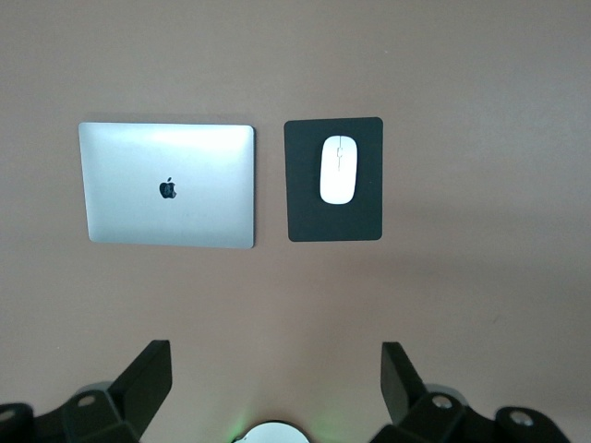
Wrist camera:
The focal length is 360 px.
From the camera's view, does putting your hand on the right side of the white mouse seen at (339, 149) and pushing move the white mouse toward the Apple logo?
Yes.

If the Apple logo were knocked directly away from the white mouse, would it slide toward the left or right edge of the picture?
Left.

